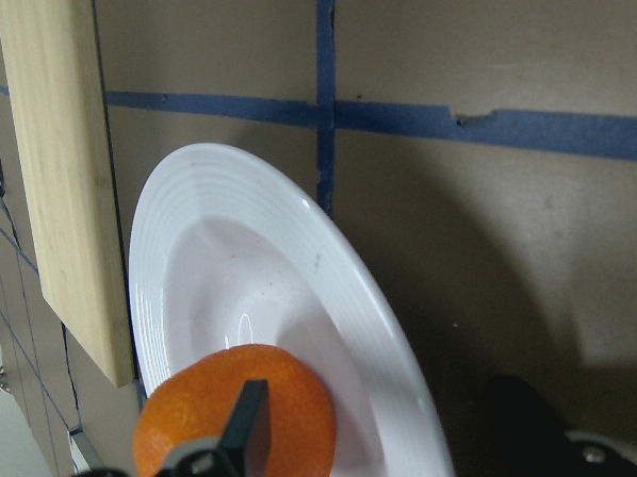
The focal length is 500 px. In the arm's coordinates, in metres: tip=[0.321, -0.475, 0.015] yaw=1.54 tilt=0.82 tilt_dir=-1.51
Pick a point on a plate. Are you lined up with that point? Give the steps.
Plate: at (240, 261)
Where the gripper would land, going straight down: (418, 378)
Error right in the picture: about -0.087 m
Error up in the picture: about 0.030 m
Picture right, in the arm's axes = (cos(yaw), sin(yaw)) = (cos(1.54), sin(1.54)) = (0.031, 1.000)
Picture up, in the arm's axes = (-sin(yaw), cos(yaw)) = (-1.000, 0.031)
Move = error right * picture right + error up * picture up = -0.087 * (0.031, 1.000) + 0.030 * (-1.000, 0.031) = (-0.033, -0.086) m
Target = tip + move = (0.321, -0.475) + (-0.033, -0.086) = (0.288, -0.561) m
Distance to move = sqrt((-0.033)^2 + (-0.086)^2) = 0.092 m
Lined up (within 0.02 m)? 0.092 >= 0.02, so no
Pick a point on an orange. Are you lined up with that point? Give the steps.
Orange: at (188, 408)
Where the gripper would land, going straight down: (418, 378)
Error right in the picture: about -0.052 m
Error up in the picture: about -0.008 m
Picture right, in the arm's axes = (cos(yaw), sin(yaw)) = (cos(1.54), sin(1.54)) = (0.031, 1.000)
Picture up, in the arm's axes = (-sin(yaw), cos(yaw)) = (-1.000, 0.031)
Move = error right * picture right + error up * picture up = -0.052 * (0.031, 1.000) + (-0.008) * (-1.000, 0.031) = (0.006, -0.052) m
Target = tip + move = (0.321, -0.475) + (0.006, -0.052) = (0.327, -0.527) m
Distance to move = sqrt(0.006^2 + (-0.052)^2) = 0.052 m
Lined up (within 0.02 m)? 0.052 >= 0.02, so no
